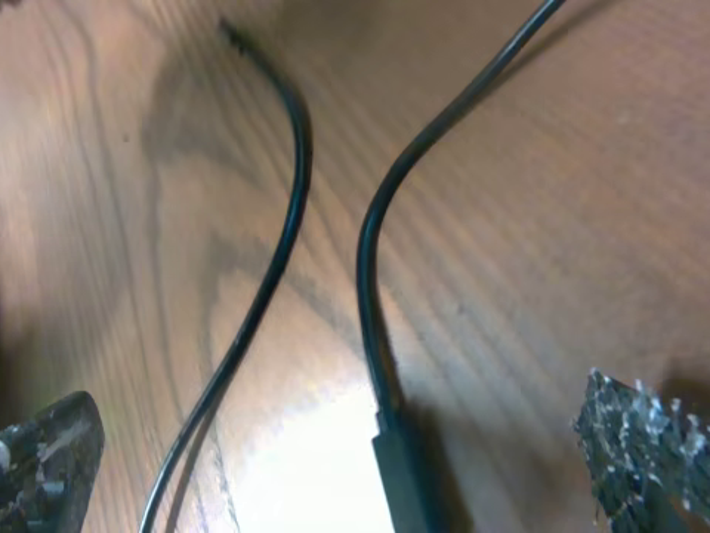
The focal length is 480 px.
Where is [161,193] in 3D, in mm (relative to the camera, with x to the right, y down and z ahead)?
(-97, -37, 234)

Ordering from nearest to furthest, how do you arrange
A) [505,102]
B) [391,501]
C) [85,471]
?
[85,471], [391,501], [505,102]

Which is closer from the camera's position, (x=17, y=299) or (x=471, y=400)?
(x=471, y=400)

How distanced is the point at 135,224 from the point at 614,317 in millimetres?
213

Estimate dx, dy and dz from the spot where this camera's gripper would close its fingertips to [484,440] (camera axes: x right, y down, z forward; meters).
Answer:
(0.040, 0.011, 0.033)

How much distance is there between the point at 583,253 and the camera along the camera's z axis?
0.130m

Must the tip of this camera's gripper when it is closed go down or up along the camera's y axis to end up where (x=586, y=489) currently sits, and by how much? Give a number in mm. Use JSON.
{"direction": "down", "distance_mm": 17}

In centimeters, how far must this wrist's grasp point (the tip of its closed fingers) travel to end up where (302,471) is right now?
6.5

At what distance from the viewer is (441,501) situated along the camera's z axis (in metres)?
0.129

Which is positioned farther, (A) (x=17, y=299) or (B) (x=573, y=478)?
(A) (x=17, y=299)

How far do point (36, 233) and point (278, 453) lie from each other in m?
0.235

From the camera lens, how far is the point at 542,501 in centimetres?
11.8

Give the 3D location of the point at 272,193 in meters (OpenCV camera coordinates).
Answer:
(-0.034, -0.030, 0.195)

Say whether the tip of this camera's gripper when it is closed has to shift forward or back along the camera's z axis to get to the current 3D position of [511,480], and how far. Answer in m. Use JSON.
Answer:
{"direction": "forward", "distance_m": 0.028}

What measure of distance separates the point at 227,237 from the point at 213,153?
4.8 centimetres

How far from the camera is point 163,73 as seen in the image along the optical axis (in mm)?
268

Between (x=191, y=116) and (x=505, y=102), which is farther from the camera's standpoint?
(x=191, y=116)

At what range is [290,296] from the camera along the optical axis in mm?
175

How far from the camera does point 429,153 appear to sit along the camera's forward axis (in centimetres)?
16.3

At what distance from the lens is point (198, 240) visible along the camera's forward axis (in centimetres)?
20.9

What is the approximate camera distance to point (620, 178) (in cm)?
13.1

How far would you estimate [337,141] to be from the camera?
0.185m

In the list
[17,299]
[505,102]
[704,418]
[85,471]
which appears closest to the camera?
[85,471]

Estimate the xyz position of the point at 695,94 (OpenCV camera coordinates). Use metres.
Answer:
(0.088, -0.045, 0.129)

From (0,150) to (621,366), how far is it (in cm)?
43.7

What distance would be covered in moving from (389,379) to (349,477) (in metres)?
0.031

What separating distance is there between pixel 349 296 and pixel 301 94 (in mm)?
97
